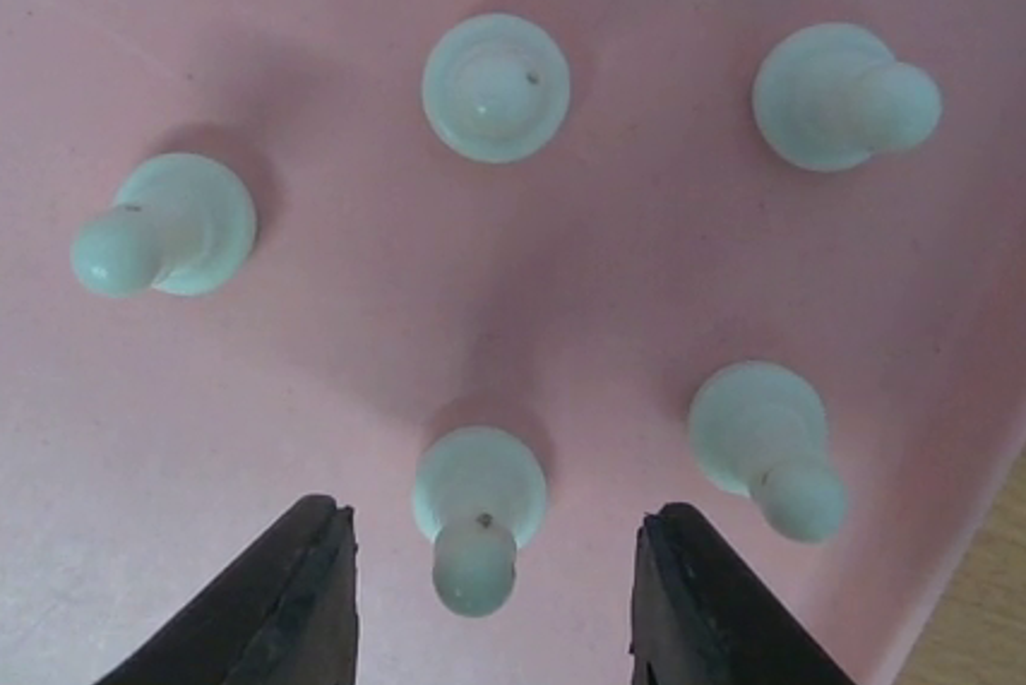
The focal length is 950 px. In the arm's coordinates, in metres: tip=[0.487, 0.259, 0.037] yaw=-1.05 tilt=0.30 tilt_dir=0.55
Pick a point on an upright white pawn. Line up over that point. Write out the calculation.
Upright white pawn: pixel (479, 515)
Going straight down, the gripper lands at: (504, 547)
Error right in the image ≈ -0.003 m
Error up in the image ≈ -0.001 m
Image right, in the arm's axes = (cos(yaw), sin(yaw)) = (cos(-1.05), sin(-1.05)) = (0.498, -0.867)
Image up, in the arm's axes = (-sin(yaw), cos(yaw)) = (0.867, 0.498)
Move = error right · image right + error up · image up = -0.003 · (0.498, -0.867) + (-0.001) · (0.867, 0.498) = (-0.002, 0.002) m
Goal = tip + move = (0.487, 0.259) + (-0.002, 0.002) = (0.485, 0.261) m
Length of the move = √((-0.002)² + 0.002²) = 0.003 m
Lined up already (within 0.02 m)? 0.003 < 0.02, so yes
